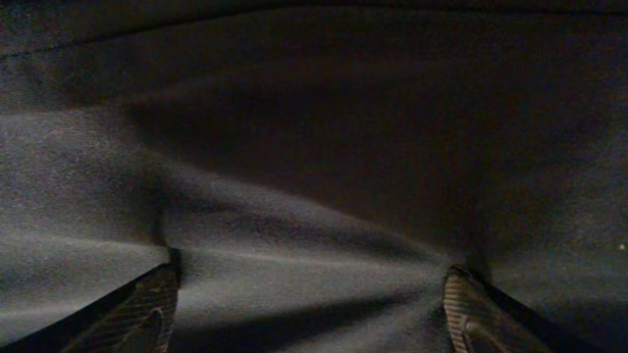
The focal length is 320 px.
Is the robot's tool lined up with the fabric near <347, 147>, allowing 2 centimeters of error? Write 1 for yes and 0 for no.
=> 0
